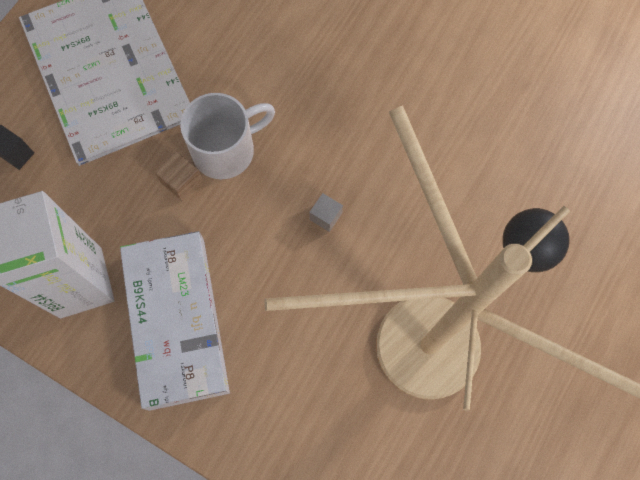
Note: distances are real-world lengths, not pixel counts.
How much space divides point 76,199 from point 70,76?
16.9 centimetres

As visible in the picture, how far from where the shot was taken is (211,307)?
0.799 metres

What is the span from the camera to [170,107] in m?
0.905

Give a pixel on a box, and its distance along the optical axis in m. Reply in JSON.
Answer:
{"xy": [50, 258], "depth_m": 0.653}

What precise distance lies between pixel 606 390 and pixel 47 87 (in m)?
0.783

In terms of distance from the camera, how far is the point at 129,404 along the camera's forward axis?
2.639ft

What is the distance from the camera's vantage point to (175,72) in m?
0.921

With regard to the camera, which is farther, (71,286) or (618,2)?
(618,2)

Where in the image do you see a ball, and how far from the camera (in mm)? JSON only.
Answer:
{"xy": [547, 246], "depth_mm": 594}

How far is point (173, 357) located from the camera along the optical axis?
2.565 feet

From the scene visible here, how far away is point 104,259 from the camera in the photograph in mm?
855

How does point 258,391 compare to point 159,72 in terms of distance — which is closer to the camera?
point 258,391

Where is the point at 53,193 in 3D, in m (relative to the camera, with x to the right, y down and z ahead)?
(-0.332, -0.058, 0.880)

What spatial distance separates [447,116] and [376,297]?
0.467 metres

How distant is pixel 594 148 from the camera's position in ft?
2.959

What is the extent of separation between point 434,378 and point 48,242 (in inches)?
17.22

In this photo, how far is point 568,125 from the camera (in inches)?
35.88

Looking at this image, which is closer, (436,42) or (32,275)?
(32,275)

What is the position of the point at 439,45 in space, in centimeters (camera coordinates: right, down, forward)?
(16.0, -26.0, 94.5)
